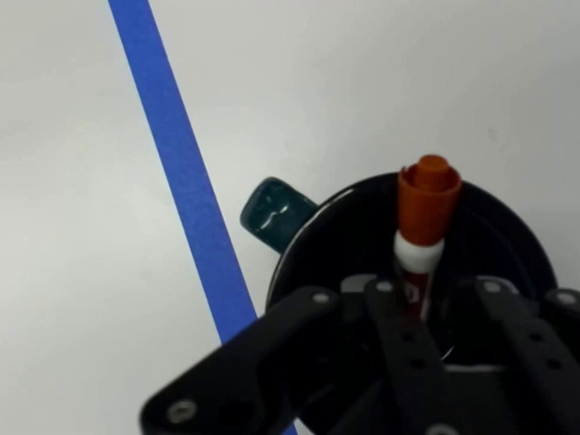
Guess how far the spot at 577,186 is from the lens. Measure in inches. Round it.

approximately 9in

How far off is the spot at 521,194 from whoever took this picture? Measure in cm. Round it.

approximately 24cm

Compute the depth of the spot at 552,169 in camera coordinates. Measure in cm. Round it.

approximately 24cm

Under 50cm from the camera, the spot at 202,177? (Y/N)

Y

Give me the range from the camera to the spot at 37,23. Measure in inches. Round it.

approximately 12in

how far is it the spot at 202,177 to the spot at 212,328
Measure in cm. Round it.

approximately 9cm

